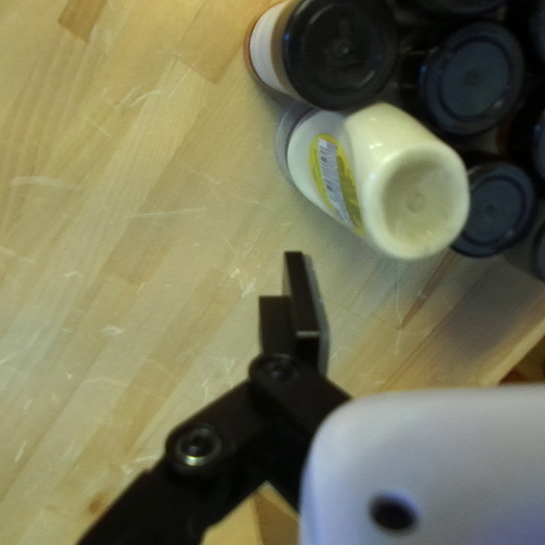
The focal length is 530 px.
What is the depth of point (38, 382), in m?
0.344
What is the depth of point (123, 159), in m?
0.300
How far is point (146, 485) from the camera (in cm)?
9.8
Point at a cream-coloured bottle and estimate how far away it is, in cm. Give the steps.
Location: (416, 197)
Endpoints: (344, 226), (418, 121)
Apparent size = √((418 - 344)² + (226 - 121)²) = 128 px
Real size ≈ 4.8 cm
Distance = focal length · real size / apparent size = 530 · 4.8 / 128 = 19.9 cm
